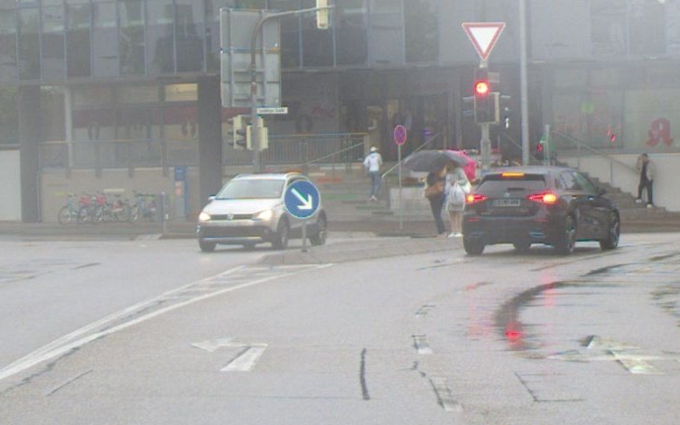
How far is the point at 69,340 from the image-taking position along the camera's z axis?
88.7 ft

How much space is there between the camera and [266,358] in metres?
24.3

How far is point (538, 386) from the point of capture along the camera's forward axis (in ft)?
72.4

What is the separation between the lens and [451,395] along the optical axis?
20.4 m
